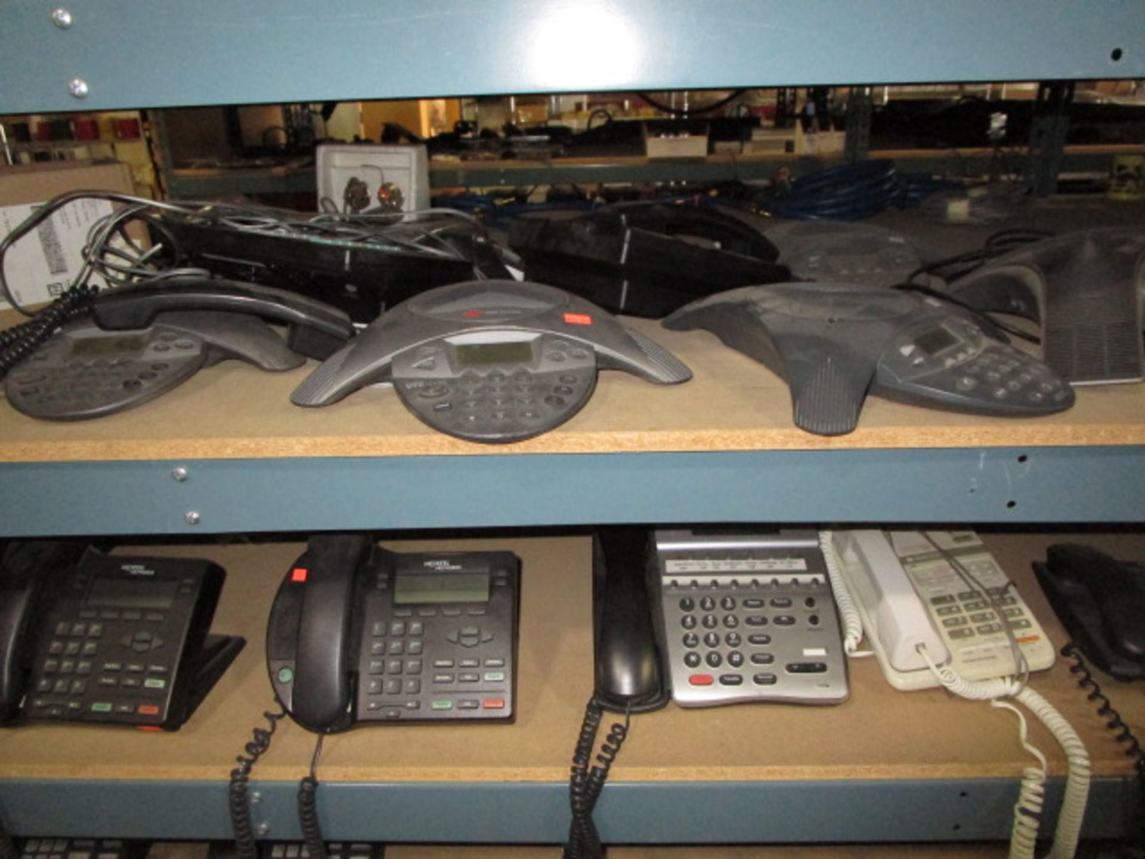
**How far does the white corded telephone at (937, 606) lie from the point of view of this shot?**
The camera is 81.6 centimetres from the white corded telephone at (937, 606).

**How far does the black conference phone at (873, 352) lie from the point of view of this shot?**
The camera is 66.2 centimetres from the black conference phone at (873, 352).

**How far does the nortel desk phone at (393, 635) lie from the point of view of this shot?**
The camera is 80.4 centimetres from the nortel desk phone at (393, 635).

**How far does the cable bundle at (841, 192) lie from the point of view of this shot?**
The camera is 144.2 centimetres from the cable bundle at (841, 192).

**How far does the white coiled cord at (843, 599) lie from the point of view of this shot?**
The camera is 86.6 centimetres from the white coiled cord at (843, 599).

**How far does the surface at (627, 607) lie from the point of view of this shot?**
The camera is 80.9 centimetres from the surface at (627, 607).

